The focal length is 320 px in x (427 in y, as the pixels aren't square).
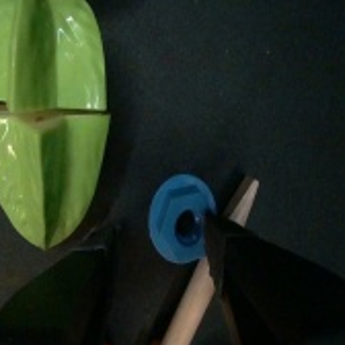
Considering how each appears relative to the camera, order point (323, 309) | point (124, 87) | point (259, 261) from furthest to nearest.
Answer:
point (124, 87) > point (259, 261) > point (323, 309)

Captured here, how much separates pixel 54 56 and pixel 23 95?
0.02 meters

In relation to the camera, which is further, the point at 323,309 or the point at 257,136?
the point at 257,136

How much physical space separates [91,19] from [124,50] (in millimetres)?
37

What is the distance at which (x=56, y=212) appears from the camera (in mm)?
117

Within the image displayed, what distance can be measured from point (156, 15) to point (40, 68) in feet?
0.21

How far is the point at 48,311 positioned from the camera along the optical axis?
0.250 ft

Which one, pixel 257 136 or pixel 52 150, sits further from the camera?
pixel 257 136

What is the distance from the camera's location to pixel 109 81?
0.15m

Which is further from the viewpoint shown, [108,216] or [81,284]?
[108,216]

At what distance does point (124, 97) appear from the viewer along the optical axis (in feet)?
0.48

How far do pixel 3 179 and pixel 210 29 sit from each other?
101 millimetres

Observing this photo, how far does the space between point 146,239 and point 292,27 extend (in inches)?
3.95

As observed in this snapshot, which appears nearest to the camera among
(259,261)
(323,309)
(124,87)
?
(323,309)

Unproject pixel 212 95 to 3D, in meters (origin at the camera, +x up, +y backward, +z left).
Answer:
(0.027, -0.154, -0.018)

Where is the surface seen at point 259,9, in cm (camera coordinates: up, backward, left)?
(5.6, -15.4, -4.0)

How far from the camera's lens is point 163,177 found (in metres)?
0.15

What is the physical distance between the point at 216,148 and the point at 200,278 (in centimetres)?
4.6

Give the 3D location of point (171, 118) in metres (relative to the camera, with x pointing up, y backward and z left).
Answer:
(0.019, -0.151, 0.001)

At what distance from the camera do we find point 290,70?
0.519 feet

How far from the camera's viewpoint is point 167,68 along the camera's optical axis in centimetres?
15.0

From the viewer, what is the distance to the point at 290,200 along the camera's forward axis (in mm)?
163

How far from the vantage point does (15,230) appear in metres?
0.14
